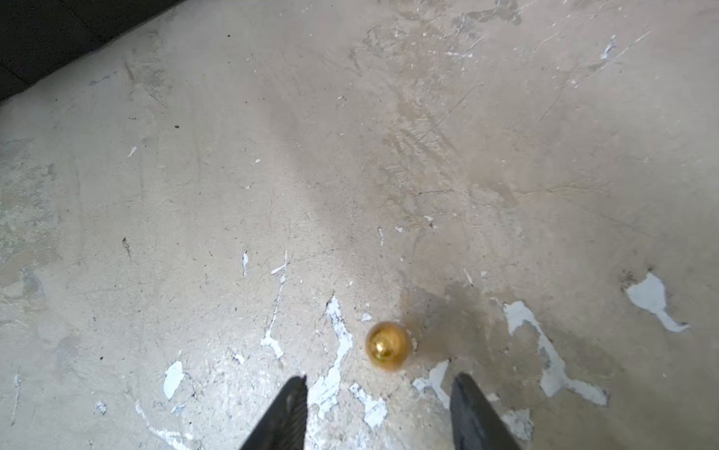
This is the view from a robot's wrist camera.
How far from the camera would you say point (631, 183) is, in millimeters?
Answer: 196
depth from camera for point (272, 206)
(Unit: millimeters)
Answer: 227
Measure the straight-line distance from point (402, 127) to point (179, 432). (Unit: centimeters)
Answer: 22.1
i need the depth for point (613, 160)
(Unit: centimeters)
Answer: 20.2
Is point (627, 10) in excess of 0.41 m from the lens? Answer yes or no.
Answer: No.
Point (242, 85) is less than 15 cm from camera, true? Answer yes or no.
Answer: No.
